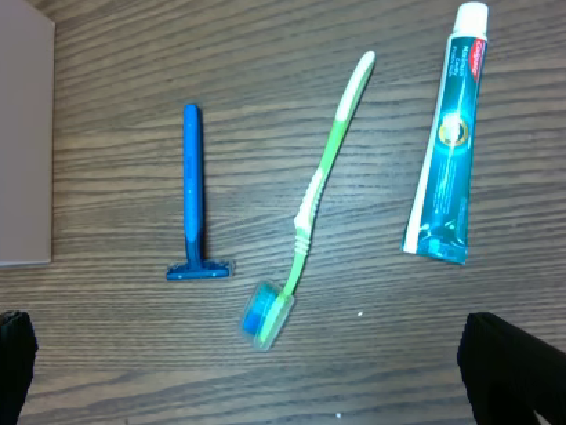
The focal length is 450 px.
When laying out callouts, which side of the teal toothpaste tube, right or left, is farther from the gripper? right
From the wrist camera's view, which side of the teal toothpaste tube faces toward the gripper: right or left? left
